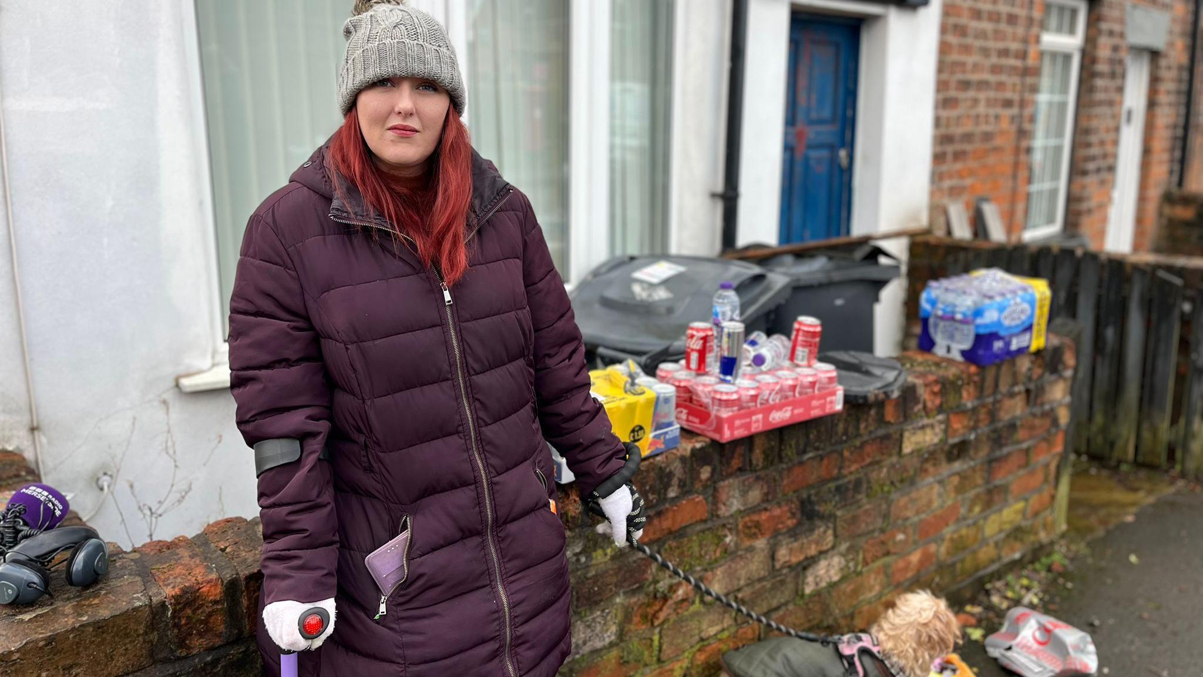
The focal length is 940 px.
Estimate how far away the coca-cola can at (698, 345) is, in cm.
303.7
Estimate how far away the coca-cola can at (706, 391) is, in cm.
287.7
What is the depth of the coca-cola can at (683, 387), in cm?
294.1
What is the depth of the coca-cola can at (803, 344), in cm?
322.3
